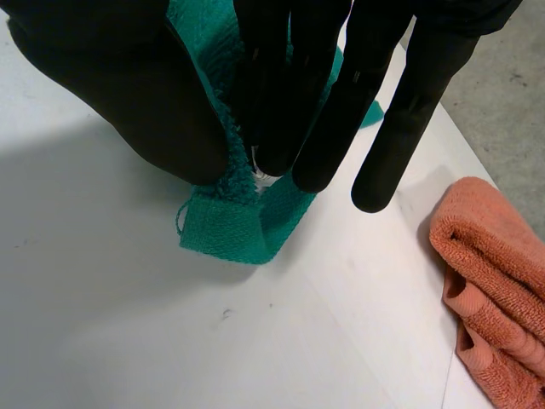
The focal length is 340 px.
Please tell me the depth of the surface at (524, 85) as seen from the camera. around 51.9 cm
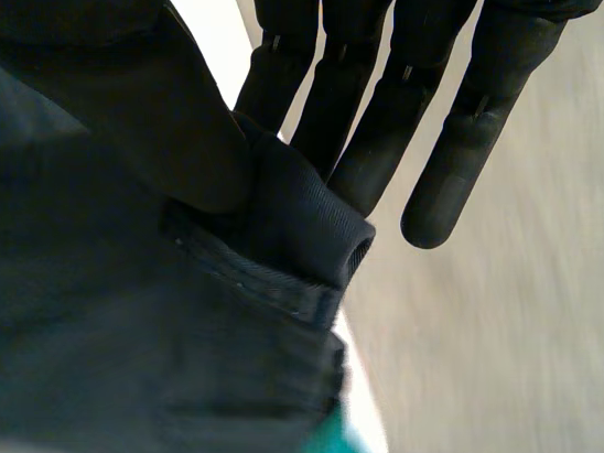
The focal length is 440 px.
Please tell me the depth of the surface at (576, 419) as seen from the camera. around 56.4 cm
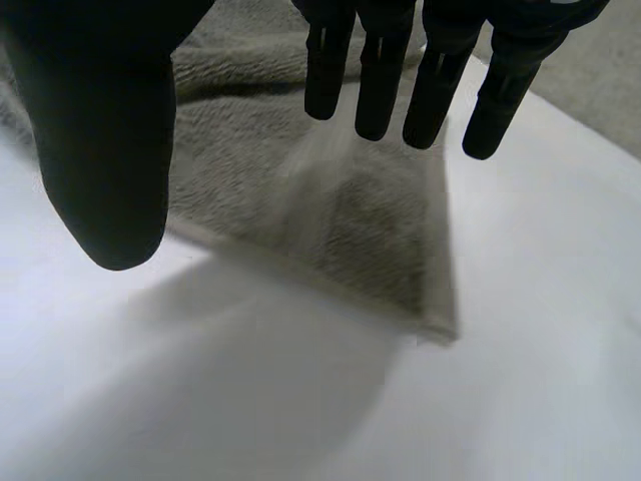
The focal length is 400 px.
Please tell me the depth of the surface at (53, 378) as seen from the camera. around 11.7 cm
